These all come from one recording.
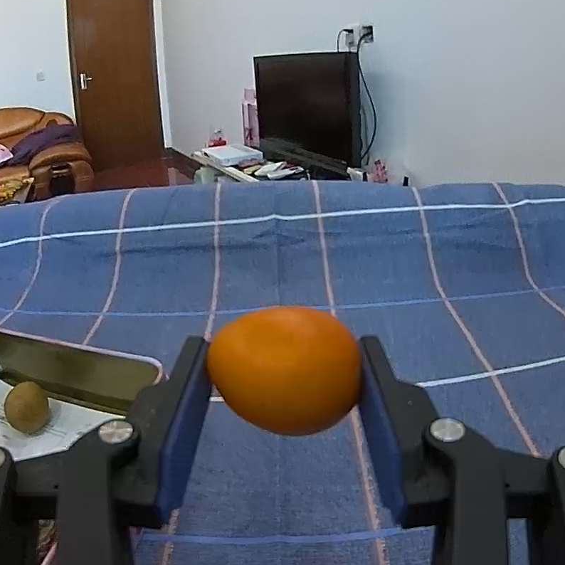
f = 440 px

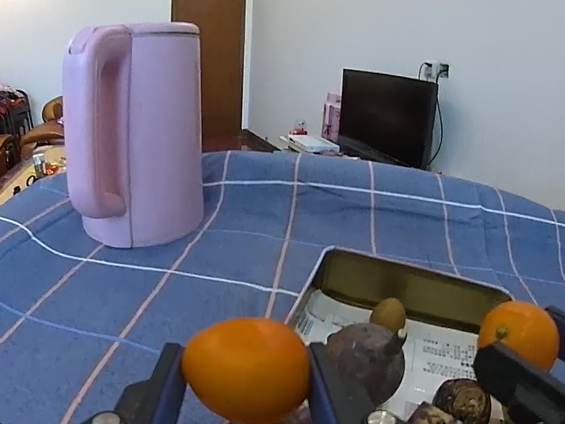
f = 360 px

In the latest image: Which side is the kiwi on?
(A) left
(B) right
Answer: B
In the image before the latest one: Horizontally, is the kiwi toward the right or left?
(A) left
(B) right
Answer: A
